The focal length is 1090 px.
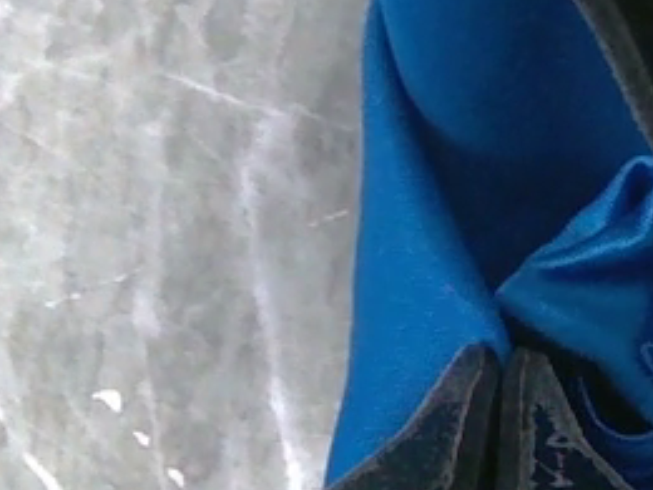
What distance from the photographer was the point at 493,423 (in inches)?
4.47

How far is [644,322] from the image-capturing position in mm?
154

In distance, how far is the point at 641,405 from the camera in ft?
0.492

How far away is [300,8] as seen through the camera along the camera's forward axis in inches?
8.31

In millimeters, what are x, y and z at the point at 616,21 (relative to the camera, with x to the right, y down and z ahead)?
(32, -25, 116)

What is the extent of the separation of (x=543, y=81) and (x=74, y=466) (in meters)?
0.131

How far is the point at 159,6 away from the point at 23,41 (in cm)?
3.3

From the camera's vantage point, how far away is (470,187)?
0.546 ft

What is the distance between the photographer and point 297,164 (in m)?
0.211

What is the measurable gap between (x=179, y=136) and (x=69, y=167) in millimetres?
27

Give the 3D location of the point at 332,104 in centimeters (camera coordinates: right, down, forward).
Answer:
(0.2, -2.6, 20.8)

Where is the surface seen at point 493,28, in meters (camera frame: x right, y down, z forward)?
(0.025, -0.032, 0.161)

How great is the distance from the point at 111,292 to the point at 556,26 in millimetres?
113

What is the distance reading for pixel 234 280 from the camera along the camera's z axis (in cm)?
21.7

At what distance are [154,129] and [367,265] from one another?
0.070m

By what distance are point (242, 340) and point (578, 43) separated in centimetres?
9.2

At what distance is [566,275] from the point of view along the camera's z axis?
0.510 feet

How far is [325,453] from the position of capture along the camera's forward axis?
0.208 metres
